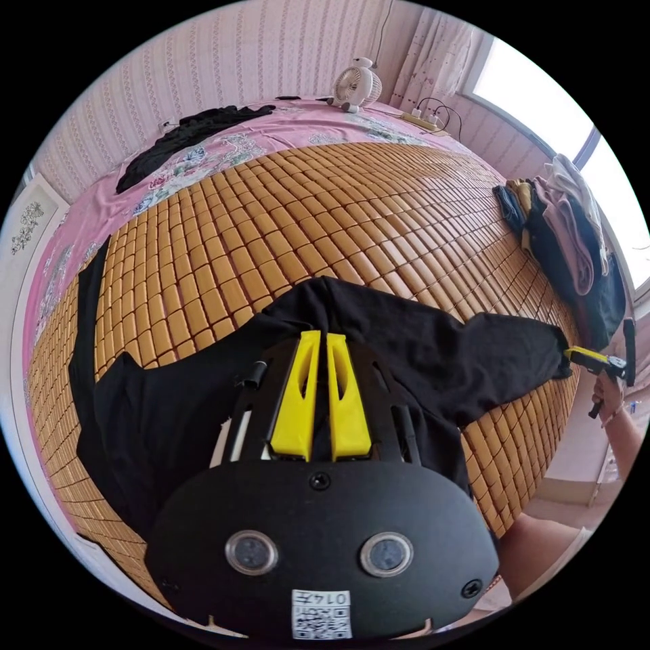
**Question:** Find a black shirt and give the pixel. Not visible? Then just say absent.
**Answer:** x=419, y=352

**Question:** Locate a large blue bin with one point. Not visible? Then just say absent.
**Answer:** absent

**Question:** please estimate depth for point x=337, y=179
In cm, please. Roughly is fine. Digits only.
**Answer:** 29

